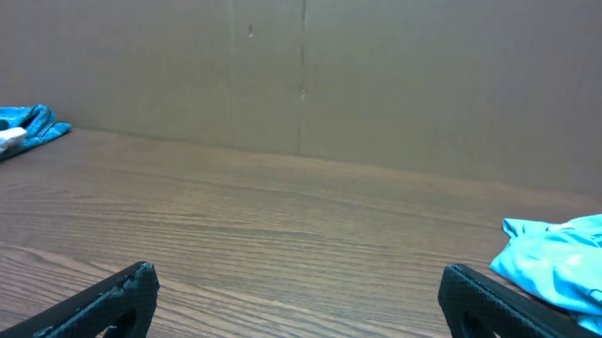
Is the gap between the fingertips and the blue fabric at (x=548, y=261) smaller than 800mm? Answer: yes
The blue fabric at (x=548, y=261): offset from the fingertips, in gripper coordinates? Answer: right by 275mm; down by 162mm; forward by 191mm
